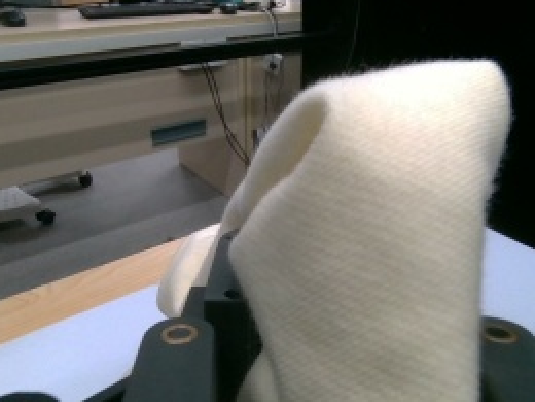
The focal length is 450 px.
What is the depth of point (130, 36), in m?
1.320
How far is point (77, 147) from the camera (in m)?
1.424
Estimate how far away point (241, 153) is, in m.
1.805
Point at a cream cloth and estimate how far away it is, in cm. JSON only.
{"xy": [354, 209], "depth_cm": 6.0}
